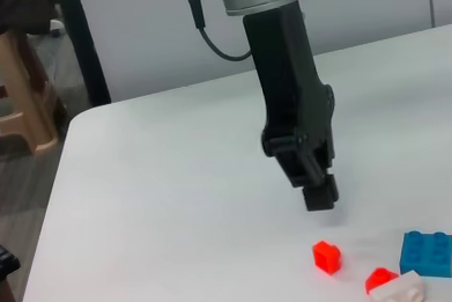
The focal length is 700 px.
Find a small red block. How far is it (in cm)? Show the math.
Pixel: (327, 258)
Edge pixels: (326, 243), (326, 272)
Size in pixels = 272 − 243 = 29 px
Real size ≈ 1.8 cm
Distance from the camera = focal length × real size ÷ size in pixels = 700 × 1.8 ÷ 29 = 43.4 cm
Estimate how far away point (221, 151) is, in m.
0.637
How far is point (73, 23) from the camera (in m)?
1.189
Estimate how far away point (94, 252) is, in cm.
53.1
